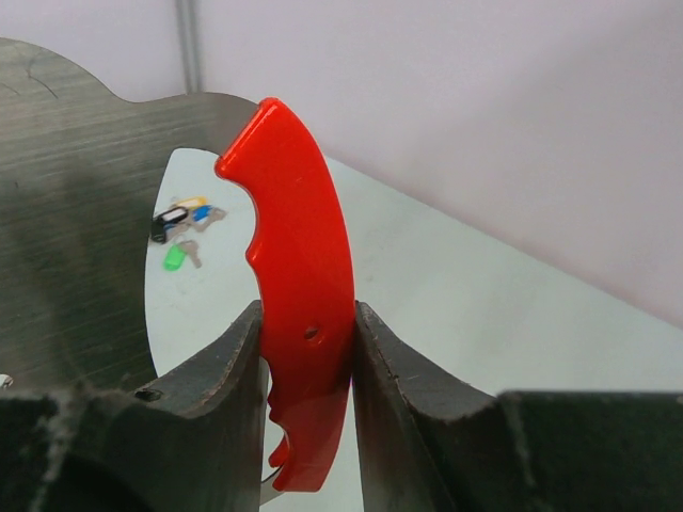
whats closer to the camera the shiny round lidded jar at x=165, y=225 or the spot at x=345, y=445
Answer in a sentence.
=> I can't find the shiny round lidded jar in this picture.
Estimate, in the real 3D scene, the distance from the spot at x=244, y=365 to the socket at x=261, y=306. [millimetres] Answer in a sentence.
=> I can't answer that: there isn't a socket in the photo.
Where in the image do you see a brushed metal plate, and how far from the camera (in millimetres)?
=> x=37, y=213, 93 mm
